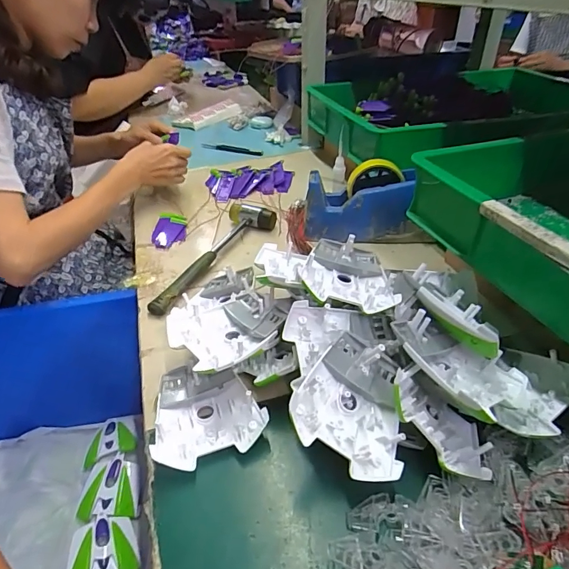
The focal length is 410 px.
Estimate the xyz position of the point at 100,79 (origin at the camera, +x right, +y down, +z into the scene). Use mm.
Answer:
(-509, -567, 1145)

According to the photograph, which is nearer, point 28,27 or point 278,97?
point 28,27

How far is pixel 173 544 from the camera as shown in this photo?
316 millimetres

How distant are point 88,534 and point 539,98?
3.771ft

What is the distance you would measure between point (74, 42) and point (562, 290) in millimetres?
761

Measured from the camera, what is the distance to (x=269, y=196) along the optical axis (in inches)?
31.13

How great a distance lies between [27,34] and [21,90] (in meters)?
0.100

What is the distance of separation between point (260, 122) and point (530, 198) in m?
0.794

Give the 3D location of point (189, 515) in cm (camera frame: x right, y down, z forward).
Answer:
(-7.6, 18.5, 33.3)

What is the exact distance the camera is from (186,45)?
2.223m

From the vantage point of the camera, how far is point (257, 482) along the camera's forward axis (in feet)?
1.163

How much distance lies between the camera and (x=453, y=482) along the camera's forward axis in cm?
33.2

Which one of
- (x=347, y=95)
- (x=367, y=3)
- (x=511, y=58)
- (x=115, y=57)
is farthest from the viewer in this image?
(x=367, y=3)

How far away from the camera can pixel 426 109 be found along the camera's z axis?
31.24 inches

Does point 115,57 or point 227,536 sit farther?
point 115,57

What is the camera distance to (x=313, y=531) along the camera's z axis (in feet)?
1.058

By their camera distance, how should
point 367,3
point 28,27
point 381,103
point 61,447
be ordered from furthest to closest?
point 367,3, point 381,103, point 61,447, point 28,27

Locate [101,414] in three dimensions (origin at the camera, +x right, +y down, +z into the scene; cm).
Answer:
(-34.4, 24.5, 78.1)

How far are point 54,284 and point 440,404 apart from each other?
1.998 ft

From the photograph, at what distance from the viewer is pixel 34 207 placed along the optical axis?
26.61 inches

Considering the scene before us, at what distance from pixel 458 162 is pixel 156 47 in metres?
2.487

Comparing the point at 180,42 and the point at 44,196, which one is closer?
the point at 44,196

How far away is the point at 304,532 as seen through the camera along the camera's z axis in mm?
322
